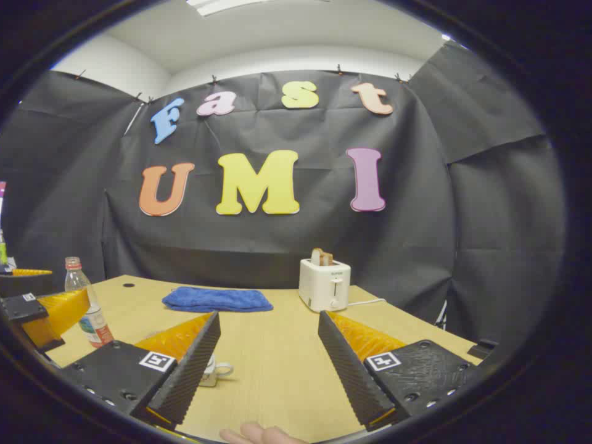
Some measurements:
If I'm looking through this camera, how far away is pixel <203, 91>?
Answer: 937 mm.
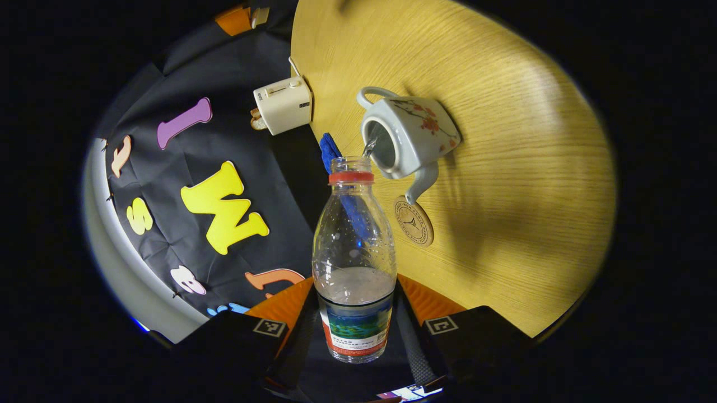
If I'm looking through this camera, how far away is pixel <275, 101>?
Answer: 373 mm.
